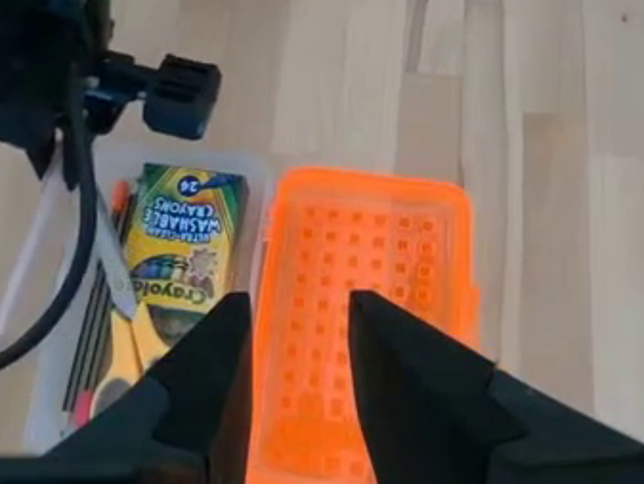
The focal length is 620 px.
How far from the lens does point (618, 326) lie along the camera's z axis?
1.472 ft

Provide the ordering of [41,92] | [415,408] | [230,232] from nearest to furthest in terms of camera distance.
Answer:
[415,408] < [41,92] < [230,232]

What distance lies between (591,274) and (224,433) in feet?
1.44

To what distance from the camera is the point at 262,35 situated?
504 mm

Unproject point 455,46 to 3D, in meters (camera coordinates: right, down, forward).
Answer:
(0.106, -0.157, 0.508)

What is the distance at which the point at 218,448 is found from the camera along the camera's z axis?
0.07 metres

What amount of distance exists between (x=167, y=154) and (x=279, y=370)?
0.18 metres

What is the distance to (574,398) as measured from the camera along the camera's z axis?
0.43 metres

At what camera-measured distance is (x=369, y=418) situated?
10.2 centimetres

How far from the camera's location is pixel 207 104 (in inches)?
12.68

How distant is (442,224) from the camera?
453 mm

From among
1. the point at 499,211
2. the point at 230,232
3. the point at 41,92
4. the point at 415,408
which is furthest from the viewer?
the point at 499,211

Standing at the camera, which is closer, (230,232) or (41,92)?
(41,92)

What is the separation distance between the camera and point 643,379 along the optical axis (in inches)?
17.30

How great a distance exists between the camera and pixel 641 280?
459mm

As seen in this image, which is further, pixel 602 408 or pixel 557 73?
pixel 557 73

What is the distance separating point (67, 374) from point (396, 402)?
38.4 centimetres

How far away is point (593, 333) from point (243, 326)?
0.41m

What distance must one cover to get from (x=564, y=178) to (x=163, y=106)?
309 millimetres

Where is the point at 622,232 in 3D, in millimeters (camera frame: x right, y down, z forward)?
(211, -7, 468)

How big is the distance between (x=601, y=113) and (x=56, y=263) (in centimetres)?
42.7

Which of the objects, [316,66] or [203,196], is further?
[316,66]

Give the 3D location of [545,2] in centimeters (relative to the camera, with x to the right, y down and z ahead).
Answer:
(18.1, -19.6, 52.3)
